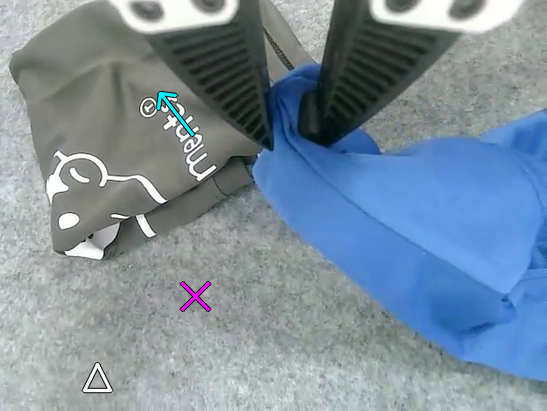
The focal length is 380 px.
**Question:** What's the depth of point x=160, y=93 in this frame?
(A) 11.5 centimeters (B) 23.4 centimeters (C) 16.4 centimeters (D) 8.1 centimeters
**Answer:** B

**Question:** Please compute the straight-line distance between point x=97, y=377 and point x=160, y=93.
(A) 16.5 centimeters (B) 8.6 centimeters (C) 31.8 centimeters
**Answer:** A

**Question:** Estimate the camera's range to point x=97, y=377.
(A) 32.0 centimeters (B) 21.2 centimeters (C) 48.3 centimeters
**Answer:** B

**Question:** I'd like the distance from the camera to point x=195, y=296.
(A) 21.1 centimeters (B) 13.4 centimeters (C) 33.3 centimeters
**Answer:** A

